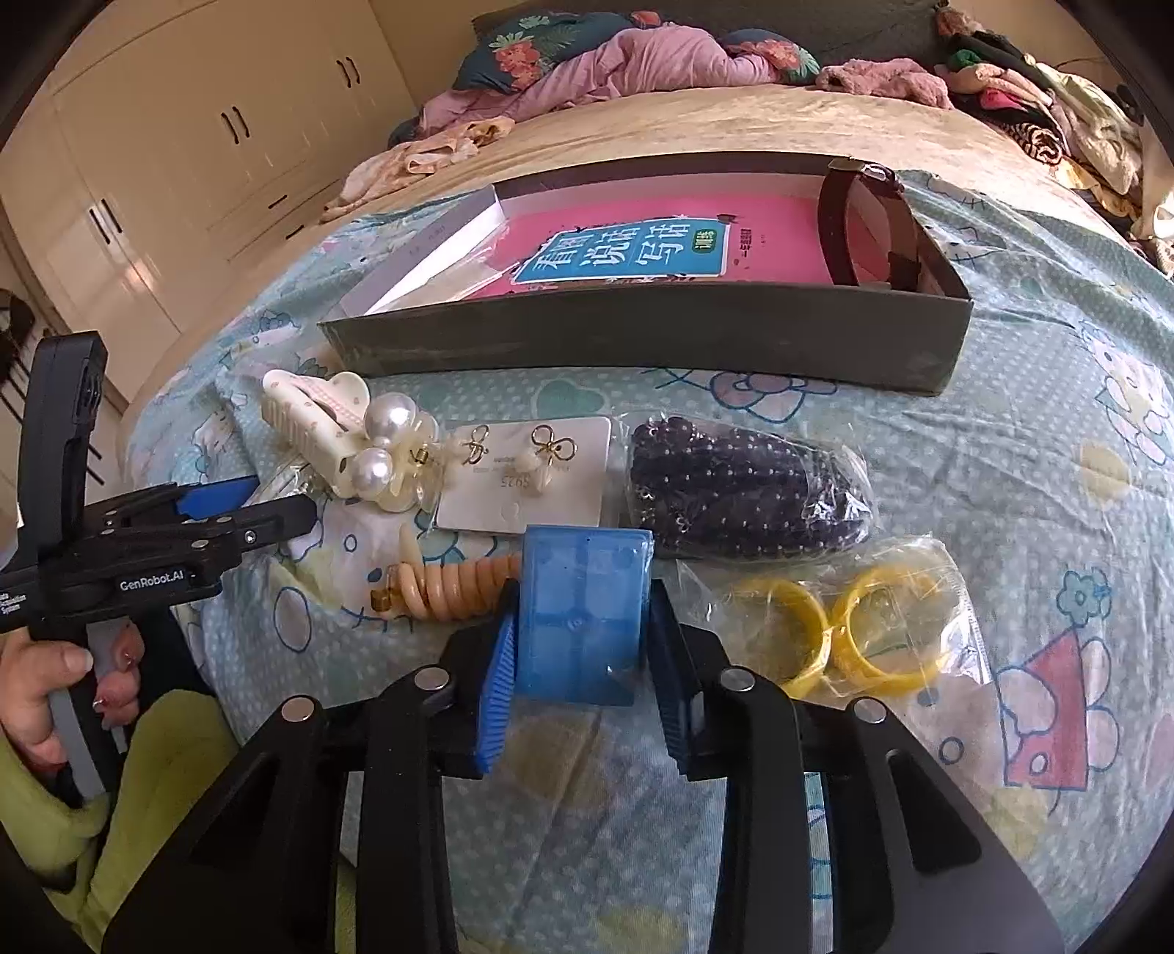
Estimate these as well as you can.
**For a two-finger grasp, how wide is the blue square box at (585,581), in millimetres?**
28 millimetres, roughly.

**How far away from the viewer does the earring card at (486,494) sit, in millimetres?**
The earring card at (486,494) sits about 151 millimetres away.

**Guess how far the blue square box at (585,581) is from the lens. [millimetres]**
99 millimetres, roughly.

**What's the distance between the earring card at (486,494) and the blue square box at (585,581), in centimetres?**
Close to 6.4 centimetres.

